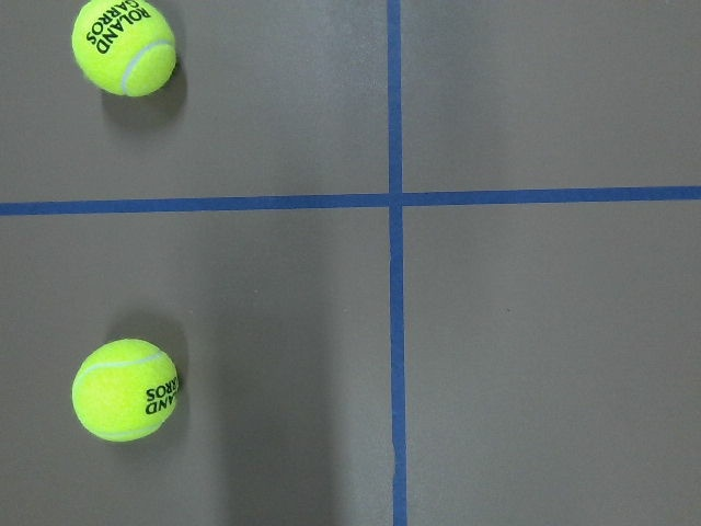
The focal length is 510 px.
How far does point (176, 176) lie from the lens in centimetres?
39.5

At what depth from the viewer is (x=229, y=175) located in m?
0.39

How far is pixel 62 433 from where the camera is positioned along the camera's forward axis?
0.39 meters

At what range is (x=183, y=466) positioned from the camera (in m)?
0.39

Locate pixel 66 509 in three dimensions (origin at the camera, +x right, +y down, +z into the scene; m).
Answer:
(-0.220, 0.192, 0.389)

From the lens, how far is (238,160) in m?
0.39

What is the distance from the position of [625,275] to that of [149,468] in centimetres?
38.6

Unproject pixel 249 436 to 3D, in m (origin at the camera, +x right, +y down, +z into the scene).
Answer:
(-0.077, 0.133, 0.383)

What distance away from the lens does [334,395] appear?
380mm

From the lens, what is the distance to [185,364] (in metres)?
0.39

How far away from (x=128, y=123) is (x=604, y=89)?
36.6 cm

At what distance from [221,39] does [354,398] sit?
296mm

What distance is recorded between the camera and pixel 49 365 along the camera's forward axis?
395 millimetres

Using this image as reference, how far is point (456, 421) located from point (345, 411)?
0.08 meters

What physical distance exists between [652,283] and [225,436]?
1.108 ft

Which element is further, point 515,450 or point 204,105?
point 204,105

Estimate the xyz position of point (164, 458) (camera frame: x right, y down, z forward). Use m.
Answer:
(-0.142, 0.151, 0.386)

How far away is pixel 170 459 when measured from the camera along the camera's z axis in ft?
1.27

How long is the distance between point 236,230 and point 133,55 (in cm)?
13.9
